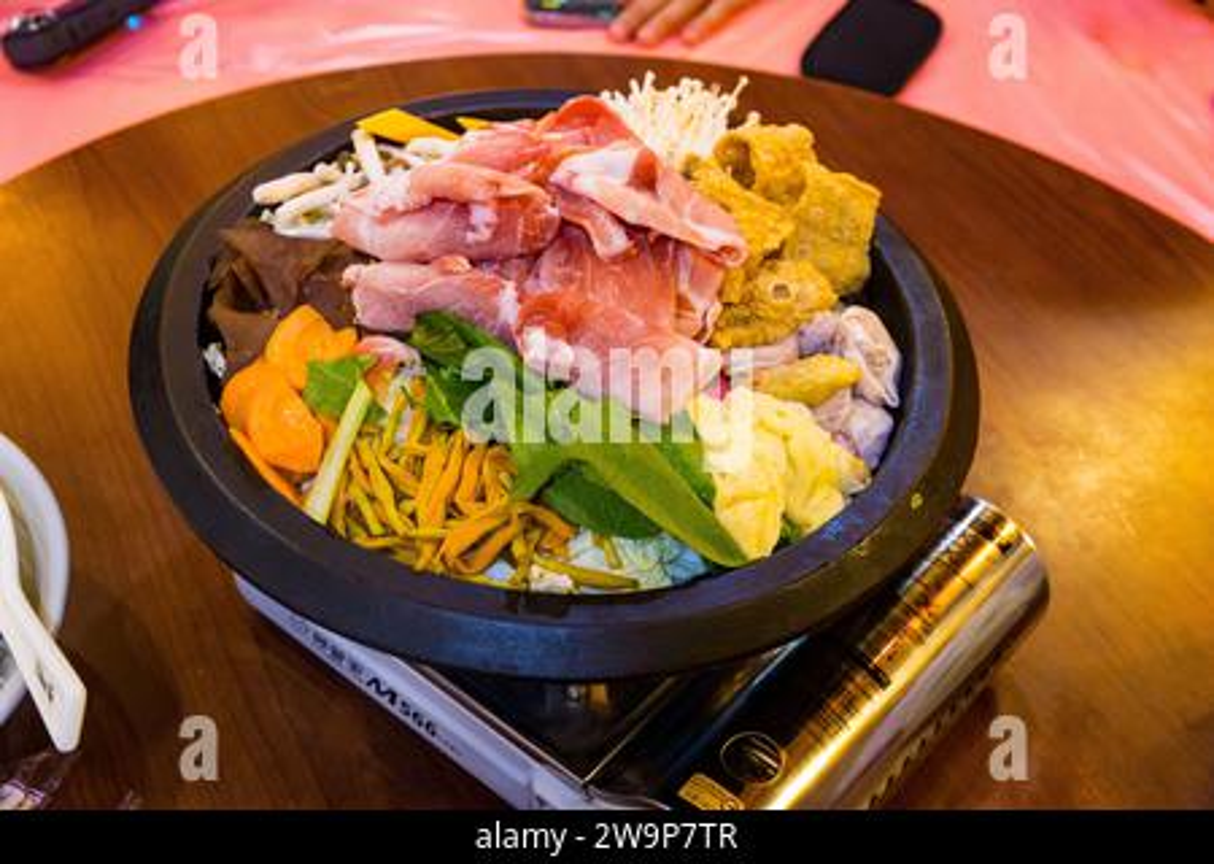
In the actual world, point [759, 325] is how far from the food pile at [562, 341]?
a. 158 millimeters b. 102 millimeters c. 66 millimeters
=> b
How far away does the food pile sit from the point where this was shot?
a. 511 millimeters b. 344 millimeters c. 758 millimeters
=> c
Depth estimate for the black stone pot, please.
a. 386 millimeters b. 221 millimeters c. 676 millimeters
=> c
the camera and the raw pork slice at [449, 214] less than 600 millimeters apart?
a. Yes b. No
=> b
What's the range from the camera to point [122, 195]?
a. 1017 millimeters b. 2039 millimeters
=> a
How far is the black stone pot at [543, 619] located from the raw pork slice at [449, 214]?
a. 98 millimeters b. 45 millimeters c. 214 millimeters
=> c
